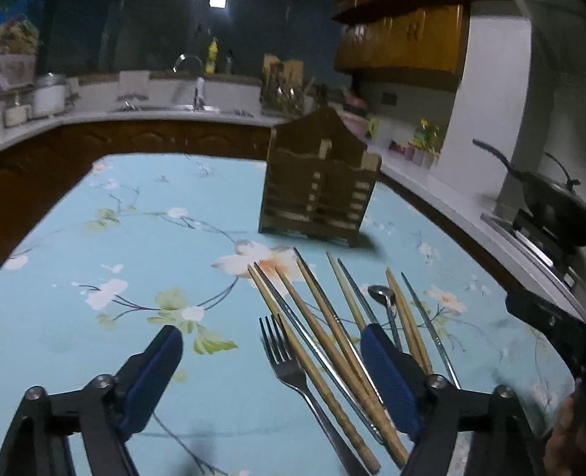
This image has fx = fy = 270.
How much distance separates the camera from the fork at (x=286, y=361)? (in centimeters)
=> 19 cm
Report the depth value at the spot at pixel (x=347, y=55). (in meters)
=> 1.55 m
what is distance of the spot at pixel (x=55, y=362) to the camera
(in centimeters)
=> 12 cm
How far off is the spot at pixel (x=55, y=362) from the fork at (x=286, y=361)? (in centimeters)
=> 19 cm
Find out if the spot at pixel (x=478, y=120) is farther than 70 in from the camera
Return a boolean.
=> False
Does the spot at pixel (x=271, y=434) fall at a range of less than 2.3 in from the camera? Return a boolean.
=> False
